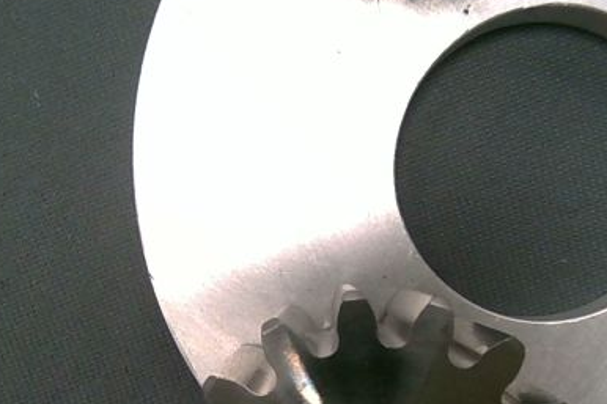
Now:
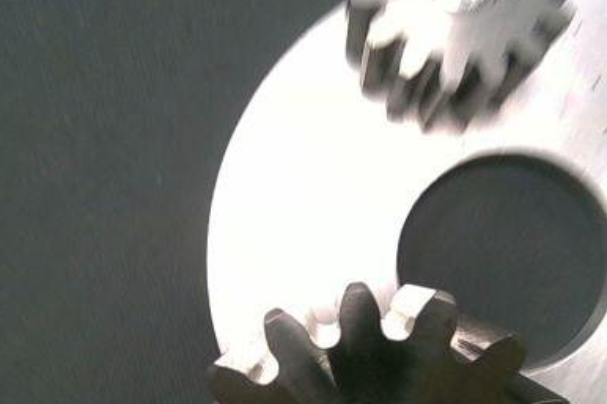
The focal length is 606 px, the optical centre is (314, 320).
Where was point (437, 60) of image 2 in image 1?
out of view
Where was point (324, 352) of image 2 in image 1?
moved
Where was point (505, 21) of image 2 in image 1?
out of view
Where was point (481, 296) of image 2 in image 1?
[518, 211]
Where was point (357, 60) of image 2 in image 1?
out of view
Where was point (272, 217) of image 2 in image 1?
[217, 128]
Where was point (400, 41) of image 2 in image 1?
out of view
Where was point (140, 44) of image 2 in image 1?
out of view
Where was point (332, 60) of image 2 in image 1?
out of view
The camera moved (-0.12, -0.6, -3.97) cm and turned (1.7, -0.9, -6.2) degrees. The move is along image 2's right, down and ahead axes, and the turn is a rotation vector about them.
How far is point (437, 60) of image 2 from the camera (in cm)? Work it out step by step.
Match in image 1: out of view, so can't triangulate
Depth by eye ≈ 11.0 cm
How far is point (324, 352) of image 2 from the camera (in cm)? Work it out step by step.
Match in image 1: it moved, so can't triangulate
Depth by eye ≈ 7.1 cm
